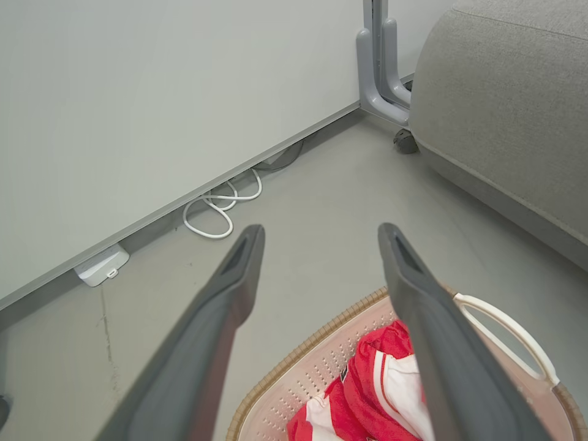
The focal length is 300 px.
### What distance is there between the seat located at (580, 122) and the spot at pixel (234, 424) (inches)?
Approximately 19 inches.

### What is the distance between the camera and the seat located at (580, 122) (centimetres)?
About 29 centimetres from the camera.

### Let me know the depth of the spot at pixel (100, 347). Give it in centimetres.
Close to 57 centimetres.

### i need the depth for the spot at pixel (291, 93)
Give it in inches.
I'd estimate 26 inches.

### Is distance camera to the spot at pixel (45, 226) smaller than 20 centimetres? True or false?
False

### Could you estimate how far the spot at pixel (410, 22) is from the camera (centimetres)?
The camera is 69 centimetres from the spot at pixel (410, 22).

